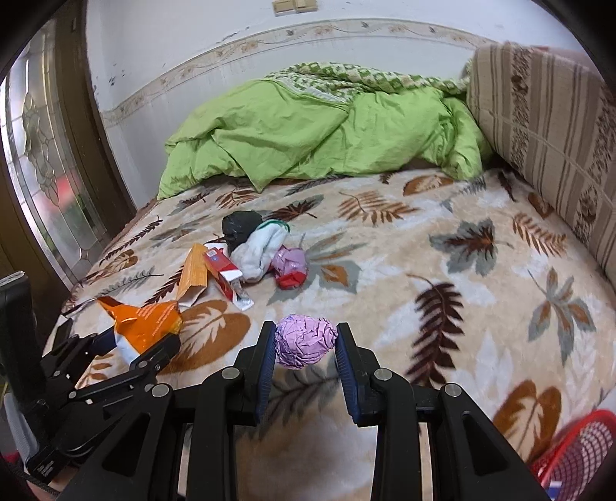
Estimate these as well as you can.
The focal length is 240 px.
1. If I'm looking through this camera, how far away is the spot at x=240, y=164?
22.5 in
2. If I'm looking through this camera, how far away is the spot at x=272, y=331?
4.4 in
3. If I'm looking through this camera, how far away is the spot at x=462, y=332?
7.8 in
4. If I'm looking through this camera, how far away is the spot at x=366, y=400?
2.6 in
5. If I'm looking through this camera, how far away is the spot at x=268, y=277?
13.2 in
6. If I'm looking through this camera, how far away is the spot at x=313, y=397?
7.3 in
